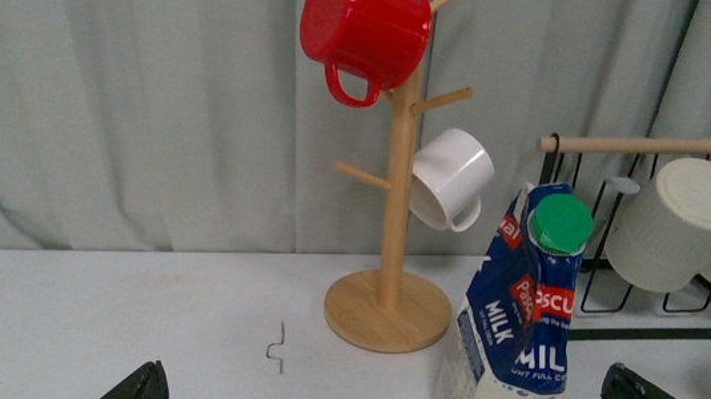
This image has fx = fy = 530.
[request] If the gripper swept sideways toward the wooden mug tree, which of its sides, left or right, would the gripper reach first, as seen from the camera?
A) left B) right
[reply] A) left
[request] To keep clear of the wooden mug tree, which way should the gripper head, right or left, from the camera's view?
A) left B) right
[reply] A) left
